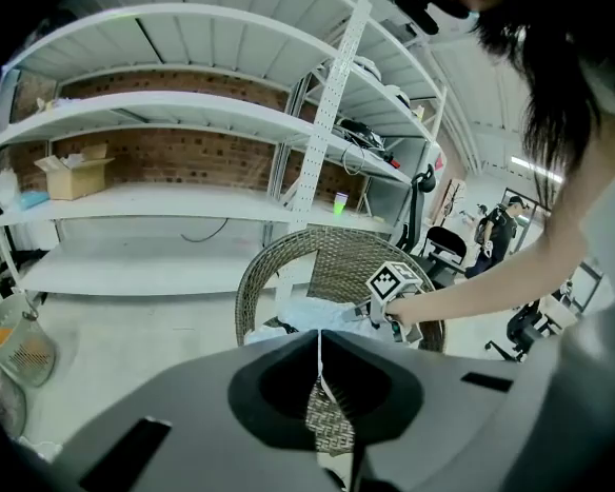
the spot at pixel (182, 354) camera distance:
55.0 cm
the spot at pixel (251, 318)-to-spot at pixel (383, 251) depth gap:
11.3 cm
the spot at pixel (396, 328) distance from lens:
25.8 cm
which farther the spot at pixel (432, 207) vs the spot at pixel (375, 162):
The spot at pixel (432, 207)
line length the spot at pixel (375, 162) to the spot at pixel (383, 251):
65.8 cm
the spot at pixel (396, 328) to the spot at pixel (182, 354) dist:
89.3 cm
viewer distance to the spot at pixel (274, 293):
108.1 cm
